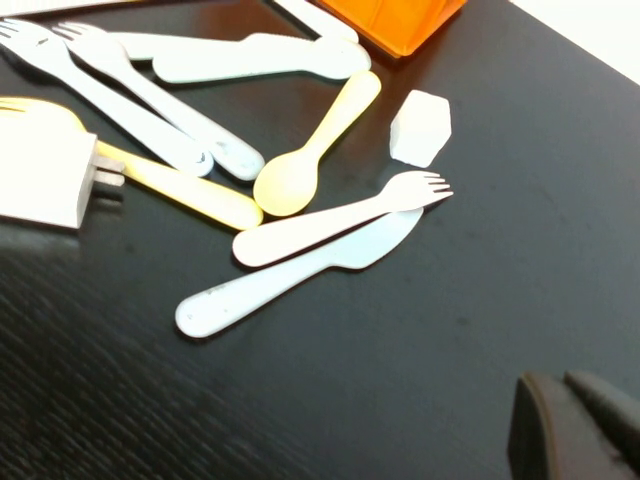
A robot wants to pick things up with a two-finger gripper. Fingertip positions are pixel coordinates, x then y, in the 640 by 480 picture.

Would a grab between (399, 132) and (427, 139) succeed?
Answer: No

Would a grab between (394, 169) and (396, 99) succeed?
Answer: Yes

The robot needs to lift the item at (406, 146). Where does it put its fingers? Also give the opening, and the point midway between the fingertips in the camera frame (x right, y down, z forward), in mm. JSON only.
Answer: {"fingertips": [[378, 129], [446, 147]], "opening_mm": 50, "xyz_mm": [64, -77, 407]}

